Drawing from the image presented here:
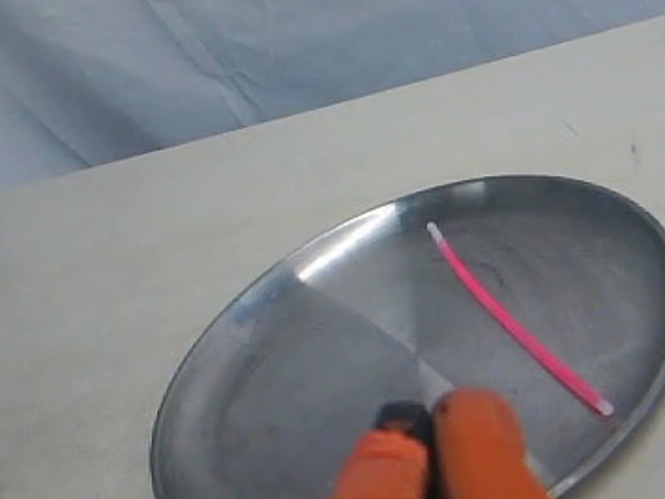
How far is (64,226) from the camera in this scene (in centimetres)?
76.0

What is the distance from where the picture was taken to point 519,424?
13.58 inches

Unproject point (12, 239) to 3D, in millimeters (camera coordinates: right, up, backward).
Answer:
(-258, 9, -785)

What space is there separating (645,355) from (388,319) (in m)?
0.140

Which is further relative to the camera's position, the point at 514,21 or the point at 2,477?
the point at 514,21

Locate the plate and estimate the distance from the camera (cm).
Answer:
(231,432), 44.4 cm

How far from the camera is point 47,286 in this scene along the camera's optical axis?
68.1 centimetres

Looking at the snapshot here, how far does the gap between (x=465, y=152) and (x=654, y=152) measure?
0.127m

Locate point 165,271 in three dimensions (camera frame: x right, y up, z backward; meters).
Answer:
(-0.108, -0.014, -0.620)

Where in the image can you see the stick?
[512,327]

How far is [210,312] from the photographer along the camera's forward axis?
550 millimetres

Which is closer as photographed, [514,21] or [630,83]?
[630,83]

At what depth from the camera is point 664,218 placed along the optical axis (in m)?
0.433

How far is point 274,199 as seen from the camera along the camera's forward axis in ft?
2.081

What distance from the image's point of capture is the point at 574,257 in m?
0.434

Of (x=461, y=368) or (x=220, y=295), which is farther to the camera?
(x=220, y=295)

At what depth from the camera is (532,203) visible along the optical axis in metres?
0.472

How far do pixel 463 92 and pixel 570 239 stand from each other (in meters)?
0.227

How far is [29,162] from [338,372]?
67.3cm
